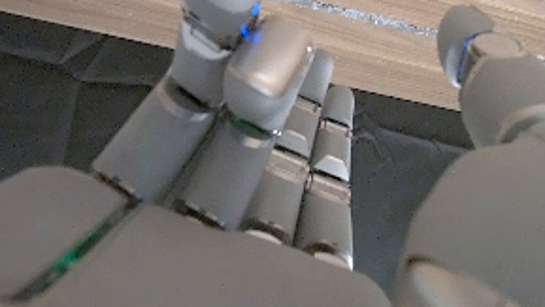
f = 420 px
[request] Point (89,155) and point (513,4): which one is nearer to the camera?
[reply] Point (513,4).
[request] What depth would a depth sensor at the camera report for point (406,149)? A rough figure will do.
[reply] 25 inches.
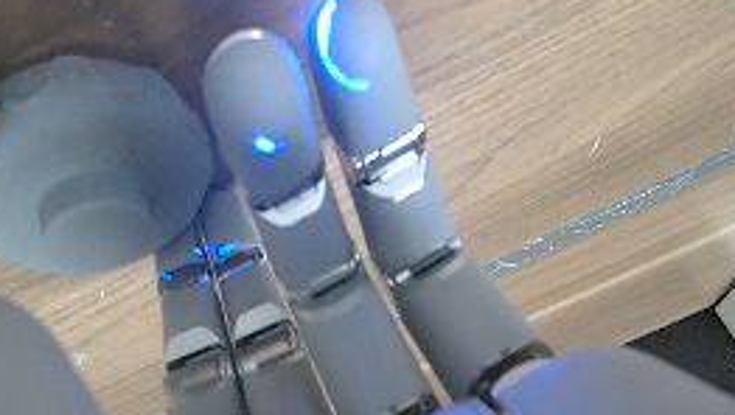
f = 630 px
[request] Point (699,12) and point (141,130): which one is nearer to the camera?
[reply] Point (141,130).
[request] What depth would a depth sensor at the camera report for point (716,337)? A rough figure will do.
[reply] 21 inches.
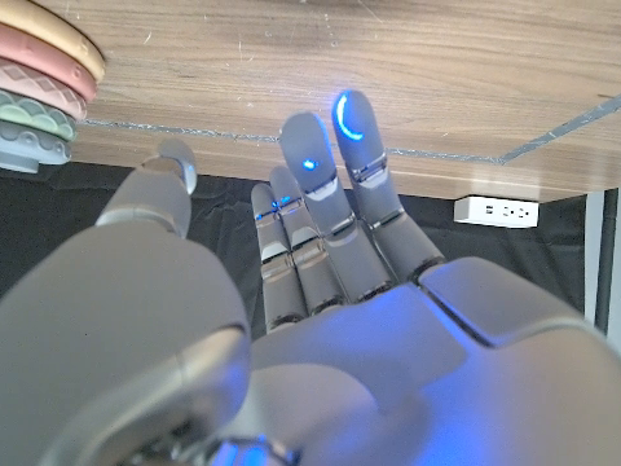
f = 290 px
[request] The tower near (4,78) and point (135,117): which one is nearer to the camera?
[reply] The tower near (4,78).
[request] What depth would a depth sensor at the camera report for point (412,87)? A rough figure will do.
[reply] 9 inches.
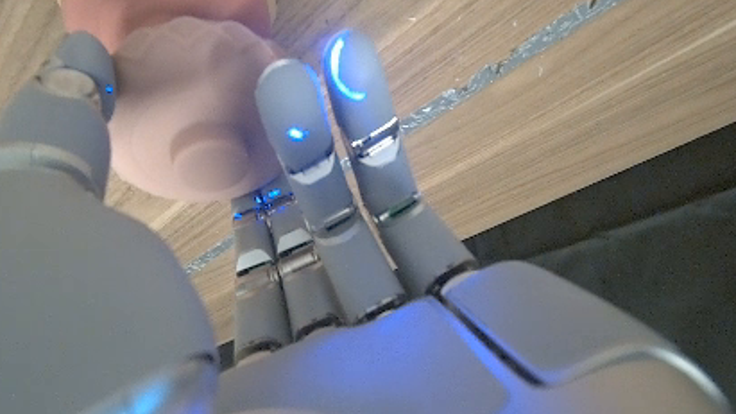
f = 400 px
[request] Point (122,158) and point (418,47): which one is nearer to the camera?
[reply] Point (122,158).
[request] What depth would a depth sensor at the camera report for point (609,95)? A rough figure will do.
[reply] 14 inches.
